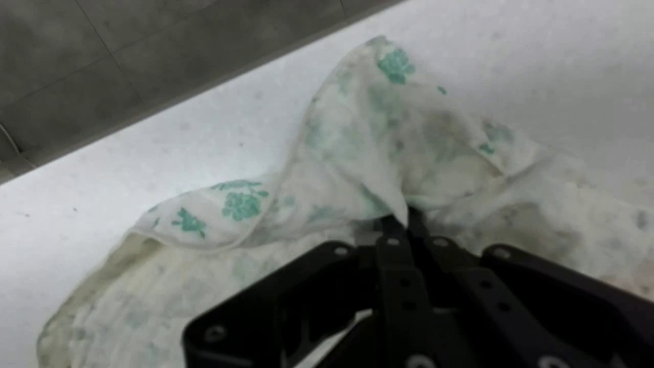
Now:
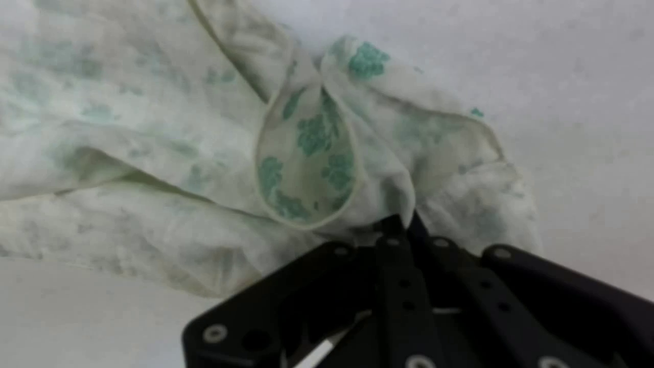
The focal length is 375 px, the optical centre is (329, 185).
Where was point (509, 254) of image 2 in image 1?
on the gripper
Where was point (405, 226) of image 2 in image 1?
on the gripper
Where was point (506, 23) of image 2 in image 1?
out of view
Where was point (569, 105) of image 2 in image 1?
out of view
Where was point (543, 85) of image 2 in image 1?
out of view
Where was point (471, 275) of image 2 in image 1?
on the gripper
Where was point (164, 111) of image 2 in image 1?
out of view
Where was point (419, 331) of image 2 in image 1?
on the gripper
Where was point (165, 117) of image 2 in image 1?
out of view
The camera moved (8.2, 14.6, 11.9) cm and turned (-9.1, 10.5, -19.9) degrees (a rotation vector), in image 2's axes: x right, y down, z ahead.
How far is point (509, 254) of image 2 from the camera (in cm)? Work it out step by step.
In image 1: it moves with the camera, so can't triangulate
Estimated depth ≈ 11.9 cm
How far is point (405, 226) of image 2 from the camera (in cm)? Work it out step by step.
In image 1: it moves with the camera, so can't triangulate
Estimated depth ≈ 14.3 cm
